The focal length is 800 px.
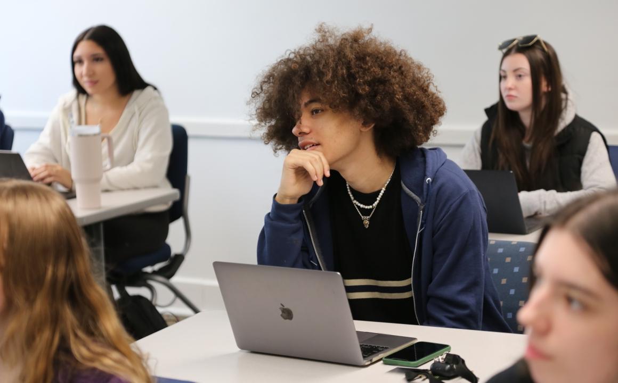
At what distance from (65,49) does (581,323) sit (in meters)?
4.20

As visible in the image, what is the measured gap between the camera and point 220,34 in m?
4.05

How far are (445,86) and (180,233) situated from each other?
1.67 metres

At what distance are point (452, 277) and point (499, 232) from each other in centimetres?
80

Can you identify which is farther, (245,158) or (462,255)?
(245,158)

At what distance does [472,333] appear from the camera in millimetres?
1549

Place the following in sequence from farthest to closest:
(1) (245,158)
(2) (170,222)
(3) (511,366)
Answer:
(1) (245,158) → (2) (170,222) → (3) (511,366)

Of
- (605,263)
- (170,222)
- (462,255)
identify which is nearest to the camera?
(605,263)

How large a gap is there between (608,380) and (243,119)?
11.5ft

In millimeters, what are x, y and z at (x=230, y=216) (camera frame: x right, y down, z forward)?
(-411, 129, 4199)

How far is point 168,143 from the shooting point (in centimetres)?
336

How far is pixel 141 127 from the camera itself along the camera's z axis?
341 centimetres

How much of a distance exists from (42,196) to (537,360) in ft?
2.65

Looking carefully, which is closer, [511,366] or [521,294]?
[511,366]

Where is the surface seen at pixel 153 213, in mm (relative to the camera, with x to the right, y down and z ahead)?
(-636, 90, 3281)

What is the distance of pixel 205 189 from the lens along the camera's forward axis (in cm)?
423

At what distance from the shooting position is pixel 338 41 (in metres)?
1.99

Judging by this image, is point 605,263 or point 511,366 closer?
point 605,263

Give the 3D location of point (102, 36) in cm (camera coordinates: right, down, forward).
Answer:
(-89, -67, 344)

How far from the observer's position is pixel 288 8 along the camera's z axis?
3.90m

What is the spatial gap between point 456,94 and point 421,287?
6.36 feet

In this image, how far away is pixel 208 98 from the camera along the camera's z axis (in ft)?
13.5

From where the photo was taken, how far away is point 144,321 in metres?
3.00
